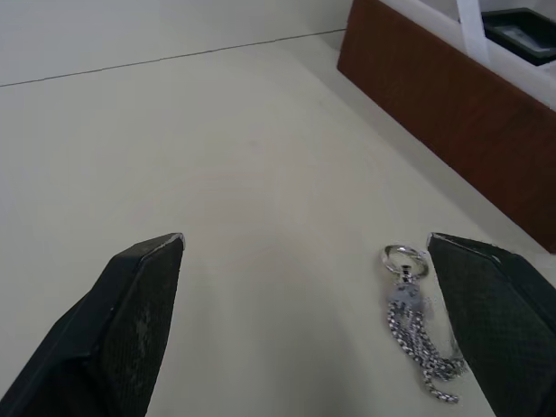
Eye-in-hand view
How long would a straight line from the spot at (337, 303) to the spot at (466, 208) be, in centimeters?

9.5

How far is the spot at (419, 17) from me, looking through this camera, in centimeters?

18.9

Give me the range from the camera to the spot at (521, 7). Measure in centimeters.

31.2

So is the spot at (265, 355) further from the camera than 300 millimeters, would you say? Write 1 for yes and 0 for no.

0

